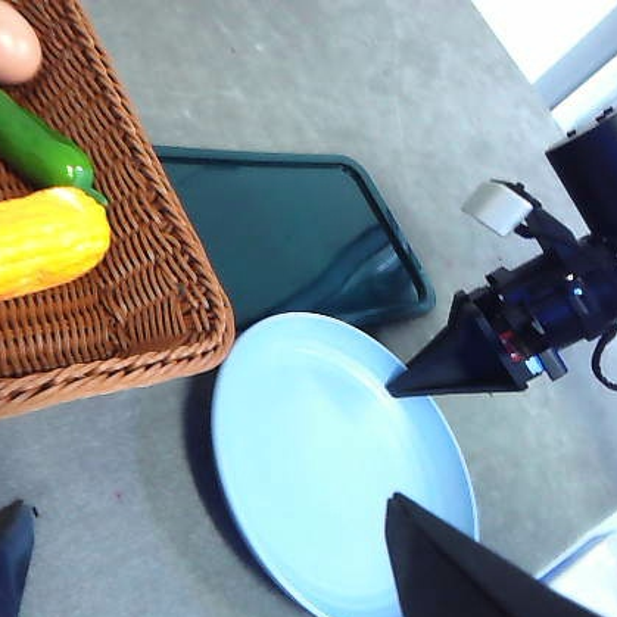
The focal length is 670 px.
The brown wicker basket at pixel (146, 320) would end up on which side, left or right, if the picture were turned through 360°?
Left

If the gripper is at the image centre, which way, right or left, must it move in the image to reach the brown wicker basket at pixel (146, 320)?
Left

